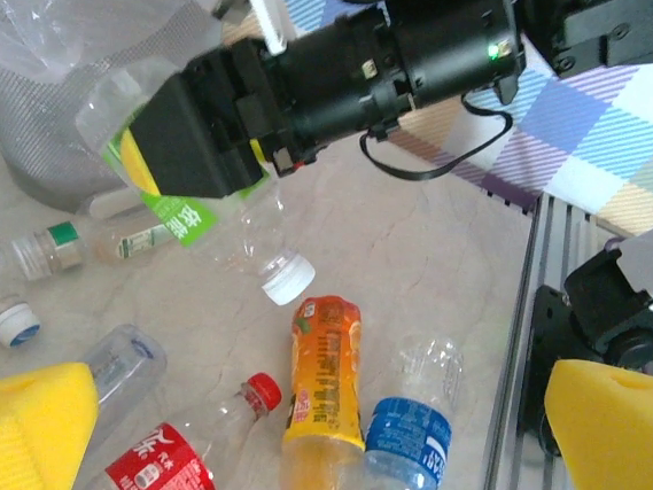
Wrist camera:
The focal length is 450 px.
Q: quick one: in the image, would the red-label bottle located at (169, 461) go down or up to get to the orange bottle located at (324, 370)?
A: Up
Q: Tell me whether the red-label bottle located at (169, 461) is left or right of the blue-label bottle located at (410, 433) in the image.
A: Left
Q: With respect to the orange bottle located at (324, 370), what is the relative position of the blue-label bottle located at (410, 433) along the camera's left/right, up/down and forward/back axes? Roughly is fine.
A: 64 mm right, then 40 mm down, then 21 mm back
